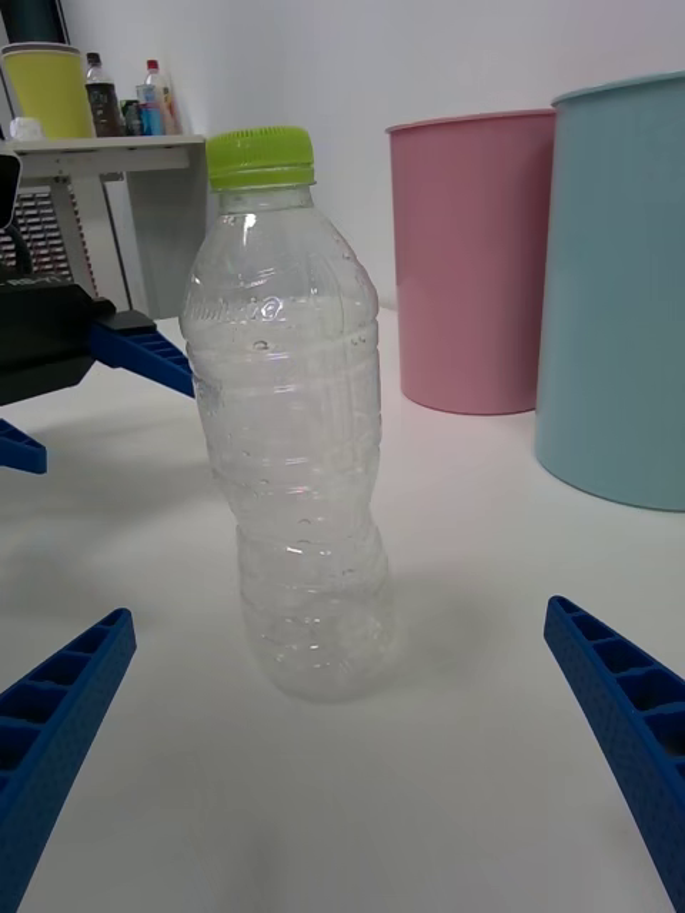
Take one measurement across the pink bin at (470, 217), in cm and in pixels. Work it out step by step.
Actual size ≈ 21.7 cm
Opposite edges: (471, 118), (486, 412)
Size in pixels = √((486 - 471)² + (412 - 118)²) = 294 px
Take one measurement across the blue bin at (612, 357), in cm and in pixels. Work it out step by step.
Actual size ≈ 21.9 cm
Opposite edges: (610, 84), (610, 498)
Size in pixels = 498 - 84 = 414 px
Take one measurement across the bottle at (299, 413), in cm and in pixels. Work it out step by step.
Actual size ≈ 5.8 cm
Opposite edges: (202, 418), (378, 409)
Size in pixels = √((378 - 202)² + (418 - 409)²) = 176 px
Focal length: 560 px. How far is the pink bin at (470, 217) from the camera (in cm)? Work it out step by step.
Distance from the camera = focal length × actual size / size in pixels = 560 × 21.7 / 294 = 41.3 cm
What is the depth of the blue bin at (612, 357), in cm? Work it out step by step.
Distance from the camera = focal length × actual size / size in pixels = 560 × 21.9 / 414 = 29.6 cm
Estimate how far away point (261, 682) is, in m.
0.24
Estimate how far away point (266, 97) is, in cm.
107.7
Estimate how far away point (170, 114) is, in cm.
160.3
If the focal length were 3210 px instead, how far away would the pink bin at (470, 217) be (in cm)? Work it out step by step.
Distance from the camera = focal length × actual size / size in pixels = 3210 × 21.7 / 294 = 236.9 cm
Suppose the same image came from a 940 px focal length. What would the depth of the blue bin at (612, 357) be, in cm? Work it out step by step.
Distance from the camera = focal length × actual size / size in pixels = 940 × 21.9 / 414 = 49.7 cm
